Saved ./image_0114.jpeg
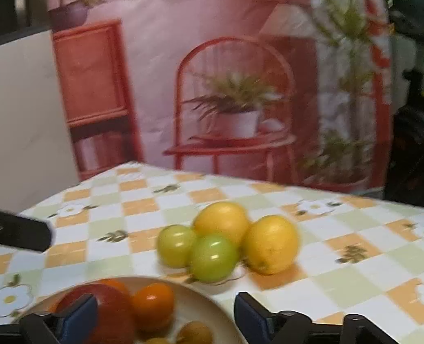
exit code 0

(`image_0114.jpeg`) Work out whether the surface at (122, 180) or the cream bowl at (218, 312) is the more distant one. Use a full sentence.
Out of the surface at (122, 180) and the cream bowl at (218, 312), the one further from the camera is the surface at (122, 180).
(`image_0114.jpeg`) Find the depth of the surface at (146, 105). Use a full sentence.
The z-distance from the camera to the surface at (146, 105) is 89.3 cm.
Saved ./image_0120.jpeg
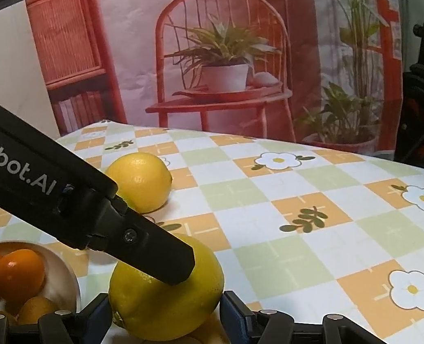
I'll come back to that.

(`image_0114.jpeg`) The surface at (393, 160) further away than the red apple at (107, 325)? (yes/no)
Yes.
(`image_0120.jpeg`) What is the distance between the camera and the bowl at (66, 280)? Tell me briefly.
The bowl at (66, 280) is at a depth of 16.9 cm.
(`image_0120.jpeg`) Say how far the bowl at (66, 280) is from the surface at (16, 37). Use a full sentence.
The segment joining the bowl at (66, 280) and the surface at (16, 37) has a length of 117.6 cm.
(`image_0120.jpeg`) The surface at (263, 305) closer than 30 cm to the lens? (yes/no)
Yes.
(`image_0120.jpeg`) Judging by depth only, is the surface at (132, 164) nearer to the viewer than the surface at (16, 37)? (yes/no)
Yes.
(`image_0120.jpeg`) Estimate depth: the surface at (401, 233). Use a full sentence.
The distance from the camera to the surface at (401, 233) is 21.7 cm.
